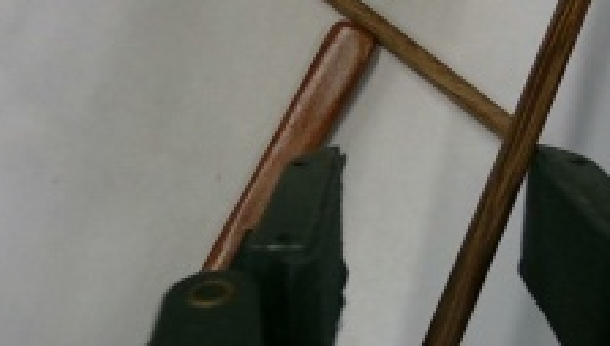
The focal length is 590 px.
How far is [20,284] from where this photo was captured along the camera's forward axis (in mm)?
193

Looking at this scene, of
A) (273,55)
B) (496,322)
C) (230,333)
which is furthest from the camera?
(273,55)

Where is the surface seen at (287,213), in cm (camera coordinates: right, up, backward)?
(-0.2, -0.6, -8.4)

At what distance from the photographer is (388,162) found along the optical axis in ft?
0.601

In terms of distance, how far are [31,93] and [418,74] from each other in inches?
4.88

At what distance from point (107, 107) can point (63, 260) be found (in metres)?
0.049

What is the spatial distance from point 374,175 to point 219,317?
0.122 meters

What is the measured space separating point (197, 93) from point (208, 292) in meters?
0.132

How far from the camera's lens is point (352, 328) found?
0.583ft

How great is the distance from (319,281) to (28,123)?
0.156 metres

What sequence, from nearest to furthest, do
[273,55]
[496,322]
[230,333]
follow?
[230,333] < [496,322] < [273,55]

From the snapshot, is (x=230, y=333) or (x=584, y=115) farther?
(x=584, y=115)

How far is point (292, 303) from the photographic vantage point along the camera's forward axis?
0.073m

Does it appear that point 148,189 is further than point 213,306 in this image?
Yes

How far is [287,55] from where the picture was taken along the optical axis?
0.192 m

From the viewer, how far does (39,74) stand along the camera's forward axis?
7.95 inches

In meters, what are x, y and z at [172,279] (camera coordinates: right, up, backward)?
(-0.039, -0.032, -0.187)

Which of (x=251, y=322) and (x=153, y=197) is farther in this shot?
(x=153, y=197)

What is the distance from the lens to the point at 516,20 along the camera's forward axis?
18.4 centimetres

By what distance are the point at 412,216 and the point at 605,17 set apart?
9.1 cm

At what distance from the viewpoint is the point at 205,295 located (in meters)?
0.070

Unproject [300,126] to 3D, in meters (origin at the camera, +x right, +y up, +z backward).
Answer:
(-0.001, 0.014, -0.183)

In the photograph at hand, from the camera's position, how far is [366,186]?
183 millimetres
